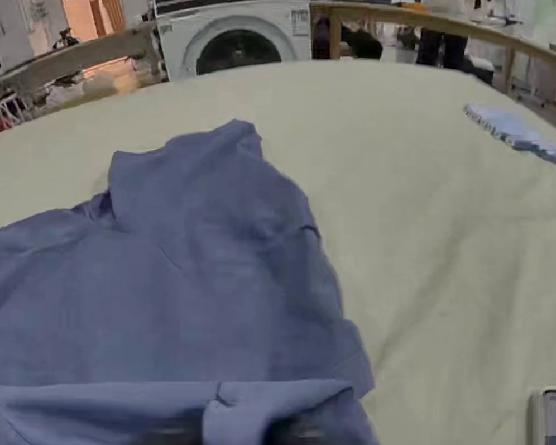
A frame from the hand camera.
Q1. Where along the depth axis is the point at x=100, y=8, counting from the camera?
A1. Approximately 446.0 cm

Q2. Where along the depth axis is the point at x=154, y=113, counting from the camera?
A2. Approximately 52.3 cm

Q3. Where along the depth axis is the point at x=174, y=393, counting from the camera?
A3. Approximately 9.5 cm

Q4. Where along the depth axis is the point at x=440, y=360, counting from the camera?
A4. Approximately 15.5 cm

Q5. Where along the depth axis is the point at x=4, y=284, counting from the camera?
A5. Approximately 19.2 cm

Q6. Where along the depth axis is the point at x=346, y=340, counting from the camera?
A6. Approximately 15.7 cm

